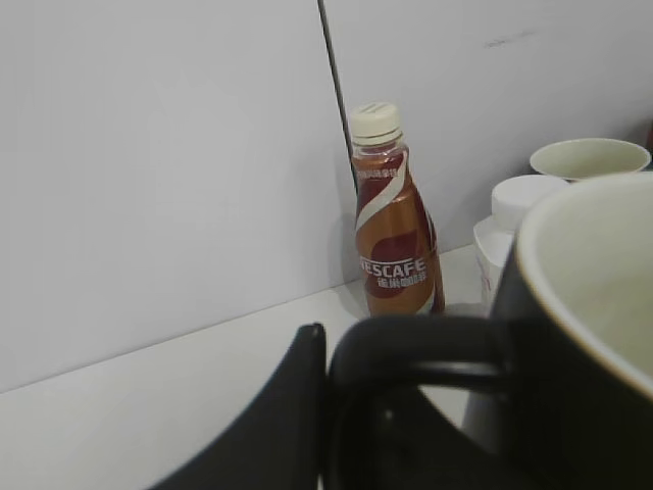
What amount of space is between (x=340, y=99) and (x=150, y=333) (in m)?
0.24

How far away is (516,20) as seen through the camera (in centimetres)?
38.1

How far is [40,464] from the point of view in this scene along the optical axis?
323 mm

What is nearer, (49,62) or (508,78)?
(49,62)

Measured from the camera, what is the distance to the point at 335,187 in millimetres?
395

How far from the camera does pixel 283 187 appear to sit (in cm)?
38.5

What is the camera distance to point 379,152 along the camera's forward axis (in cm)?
31.3

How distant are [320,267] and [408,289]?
10.3 centimetres

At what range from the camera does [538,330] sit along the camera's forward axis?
0.08 m

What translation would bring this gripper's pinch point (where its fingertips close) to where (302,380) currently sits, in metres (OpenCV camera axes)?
(-0.007, -0.008, -0.030)

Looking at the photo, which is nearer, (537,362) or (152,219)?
(537,362)

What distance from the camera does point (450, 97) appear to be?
392mm

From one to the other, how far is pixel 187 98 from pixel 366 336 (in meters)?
0.29

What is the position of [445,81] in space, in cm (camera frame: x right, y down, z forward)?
(9.1, -11.2, 38.6)

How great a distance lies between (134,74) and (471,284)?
28.9 cm

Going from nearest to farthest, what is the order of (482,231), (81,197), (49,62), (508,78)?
(482,231)
(49,62)
(81,197)
(508,78)

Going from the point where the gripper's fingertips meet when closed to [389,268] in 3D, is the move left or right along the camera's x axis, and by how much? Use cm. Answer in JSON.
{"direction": "right", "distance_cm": 3.9}

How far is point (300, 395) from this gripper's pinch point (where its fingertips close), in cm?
3.6

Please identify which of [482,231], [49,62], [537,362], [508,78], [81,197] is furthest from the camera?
[508,78]

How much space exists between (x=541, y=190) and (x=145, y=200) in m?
0.26

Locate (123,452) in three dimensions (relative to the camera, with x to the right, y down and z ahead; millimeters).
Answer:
(-128, 142, 319)

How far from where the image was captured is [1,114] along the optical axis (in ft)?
1.06

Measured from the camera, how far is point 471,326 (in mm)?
90

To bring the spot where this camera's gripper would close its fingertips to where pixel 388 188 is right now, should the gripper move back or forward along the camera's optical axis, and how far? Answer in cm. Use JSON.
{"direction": "forward", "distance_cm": 19.8}

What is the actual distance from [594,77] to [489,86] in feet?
0.32

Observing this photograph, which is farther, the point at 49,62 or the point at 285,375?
the point at 49,62

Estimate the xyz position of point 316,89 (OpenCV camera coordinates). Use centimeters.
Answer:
(-0.7, -9.9, 36.1)
